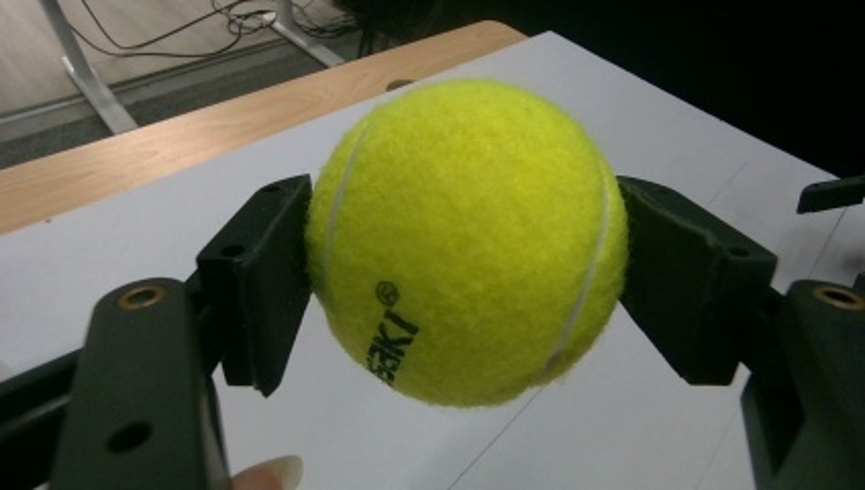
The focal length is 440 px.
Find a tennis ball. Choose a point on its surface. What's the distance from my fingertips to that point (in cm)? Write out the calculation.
Where the fingertips would meet: pixel (452, 225), depth ~ 10.8 cm
Tennis ball: pixel (466, 229), depth ~ 6.1 cm
Ahead = object depth - fingertip depth = 6.1 - 10.8 = -4.7 cm
Right of the fingertips ~ 0.0 cm
Down from the fingertips ~ 0.3 cm
Distance = sqrt(ahead**2 + right**2 + down**2) = sqrt((-4.7)**2 + 0.0**2 + 0.3**2) = 4.7 cm
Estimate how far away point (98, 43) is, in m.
1.718
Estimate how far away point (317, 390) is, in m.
0.244
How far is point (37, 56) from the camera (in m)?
1.615
